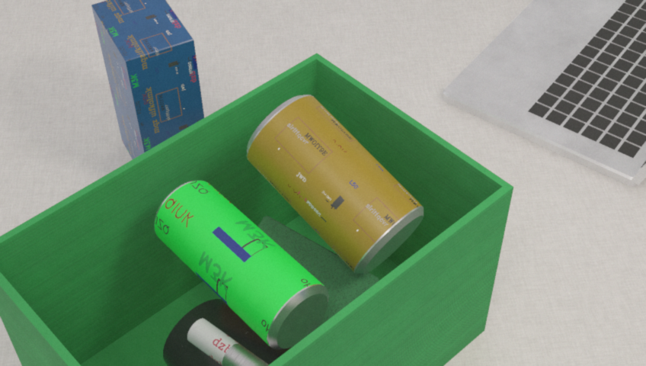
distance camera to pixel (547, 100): 93 centimetres
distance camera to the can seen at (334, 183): 63 centimetres
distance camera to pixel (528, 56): 98 centimetres
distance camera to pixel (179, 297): 78 centimetres
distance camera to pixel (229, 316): 67 centimetres
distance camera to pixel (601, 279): 79 centimetres
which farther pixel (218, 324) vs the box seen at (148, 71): the box seen at (148, 71)
